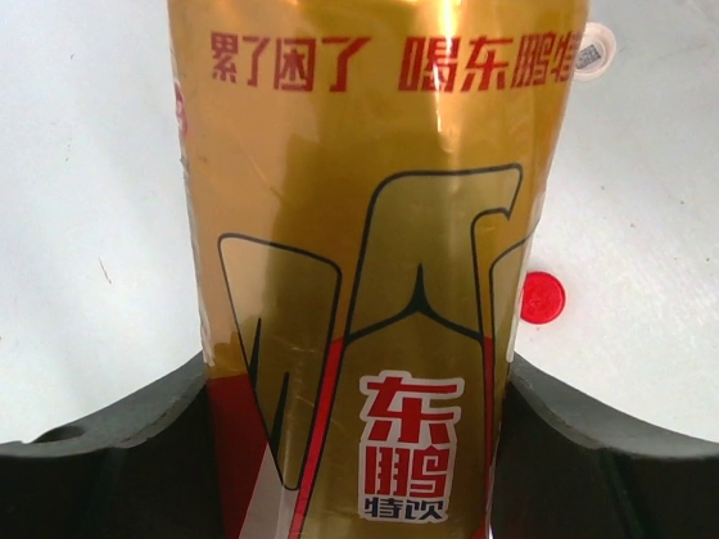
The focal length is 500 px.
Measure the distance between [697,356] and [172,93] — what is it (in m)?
0.413

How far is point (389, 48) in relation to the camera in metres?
0.067

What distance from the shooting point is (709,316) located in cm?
27.3

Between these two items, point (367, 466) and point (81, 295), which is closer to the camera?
point (367, 466)

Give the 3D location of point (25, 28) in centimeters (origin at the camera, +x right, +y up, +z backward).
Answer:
(-30.8, 22.1, -47.0)

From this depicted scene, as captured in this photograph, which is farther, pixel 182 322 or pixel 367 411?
pixel 182 322

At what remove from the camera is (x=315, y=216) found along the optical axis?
0.248 ft

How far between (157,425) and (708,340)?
0.981 feet

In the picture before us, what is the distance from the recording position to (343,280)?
0.257ft

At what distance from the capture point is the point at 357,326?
0.264 ft

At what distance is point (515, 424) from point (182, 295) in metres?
0.347

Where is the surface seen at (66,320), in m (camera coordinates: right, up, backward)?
(-0.255, -0.044, -0.438)

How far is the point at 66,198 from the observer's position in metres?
0.444

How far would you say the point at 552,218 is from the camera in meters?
0.305

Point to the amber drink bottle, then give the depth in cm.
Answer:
[366,227], 7.5 cm

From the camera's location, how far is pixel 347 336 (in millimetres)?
81

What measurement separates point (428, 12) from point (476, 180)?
0.078ft

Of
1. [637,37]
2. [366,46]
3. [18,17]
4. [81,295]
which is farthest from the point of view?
[18,17]
